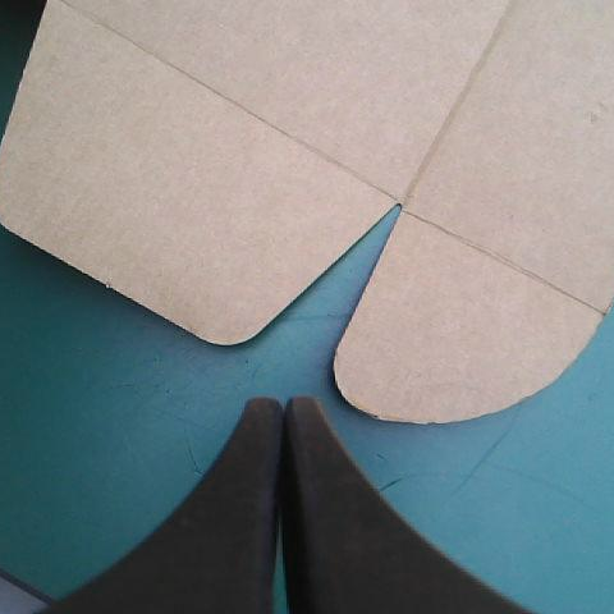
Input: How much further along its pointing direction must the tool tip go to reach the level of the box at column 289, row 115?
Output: approx. 174 millimetres
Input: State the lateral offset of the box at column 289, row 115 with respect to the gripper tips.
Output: right 4 millimetres
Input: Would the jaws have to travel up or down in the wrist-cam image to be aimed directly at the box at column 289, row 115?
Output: up
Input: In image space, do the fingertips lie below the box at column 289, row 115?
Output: yes
